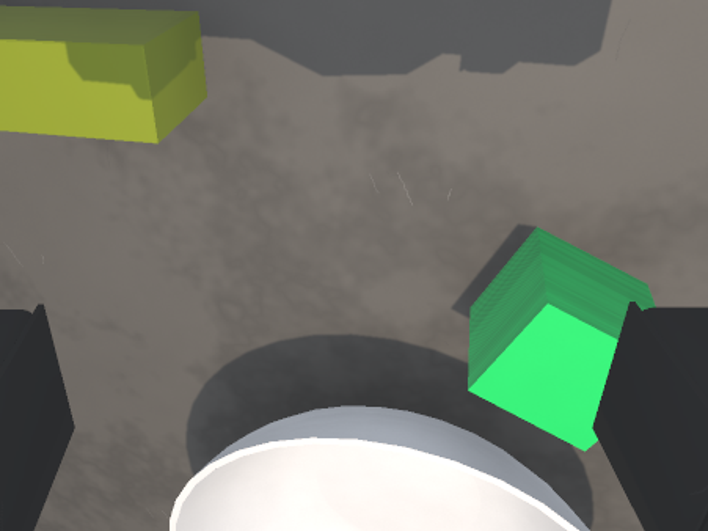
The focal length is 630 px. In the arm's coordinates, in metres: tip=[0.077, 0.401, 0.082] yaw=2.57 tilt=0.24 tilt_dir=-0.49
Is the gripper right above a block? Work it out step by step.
Block: at (550, 335)
Spot straight below the gripper: (419, 59)
Error right in the image ≈ 0.046 m
Error up in the image ≈ -0.067 m
Image right, in the arm's axes = (cos(yaw), sin(yaw)) = (cos(2.57), sin(2.57)) = (-0.841, 0.541)
Image up, in the arm's axes = (-sin(yaw), cos(yaw)) = (-0.541, -0.841)
Move = error right × image right + error up × image up = 0.046 × (-0.841, 0.541) + (-0.067) × (-0.541, -0.841) = (-0.002, 0.081) m
New position = tip + move = (0.077, 0.401) + (-0.002, 0.081) = (0.075, 0.482) m
Length of the move = √((-0.002)² + 0.081²) = 0.081 m
Lined up (within 0.02 m)? 0.081 ≥ 0.02, so no
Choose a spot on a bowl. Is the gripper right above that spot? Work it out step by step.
Bowl: at (385, 530)
Spot straight below the gripper: (419, 59)
Error right in the image ≈ 0.004 m
Error up in the image ≈ -0.234 m
Image right, in the arm's axes = (cos(yaw), sin(yaw)) = (cos(2.57), sin(2.57)) = (-0.841, 0.541)
Image up, in the arm's axes = (-sin(yaw), cos(yaw)) = (-0.541, -0.841)
Move = error right × image right + error up × image up = 0.004 × (-0.841, 0.541) + (-0.234) × (-0.541, -0.841) = (0.123, 0.199) m
New position = tip + move = (0.077, 0.401) + (0.123, 0.199) = (0.200, 0.600) m
Length of the move = √(0.123² + 0.199²) = 0.234 m
Lined up (within 0.02 m)? 0.234 ≥ 0.02, so no
